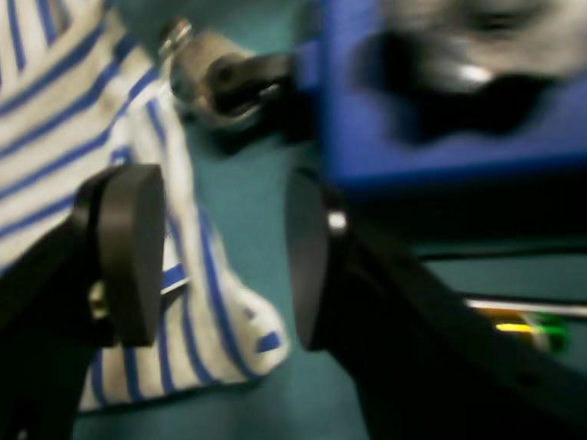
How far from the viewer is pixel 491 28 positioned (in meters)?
0.127

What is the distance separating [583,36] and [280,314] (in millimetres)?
133

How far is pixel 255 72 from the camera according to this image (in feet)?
0.535

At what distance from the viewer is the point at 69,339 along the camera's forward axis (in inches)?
2.94

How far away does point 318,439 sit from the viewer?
0.175 m

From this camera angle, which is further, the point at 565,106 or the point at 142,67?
the point at 142,67

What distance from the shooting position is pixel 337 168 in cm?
14.9

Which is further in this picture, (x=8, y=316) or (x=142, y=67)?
(x=142, y=67)

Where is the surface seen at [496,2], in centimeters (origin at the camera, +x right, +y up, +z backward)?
(5.5, 6.0, -12.8)

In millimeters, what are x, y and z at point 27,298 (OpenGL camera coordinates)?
(-43, -13, -62)

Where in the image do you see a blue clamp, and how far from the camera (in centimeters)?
(498, 58), 12.6 centimeters

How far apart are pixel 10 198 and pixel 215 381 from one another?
0.134 m

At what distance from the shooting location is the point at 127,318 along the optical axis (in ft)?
0.278

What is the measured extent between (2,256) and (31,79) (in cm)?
8.8

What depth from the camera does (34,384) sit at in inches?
2.52

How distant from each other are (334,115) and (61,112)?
0.415 ft

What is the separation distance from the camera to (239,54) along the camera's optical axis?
172 mm
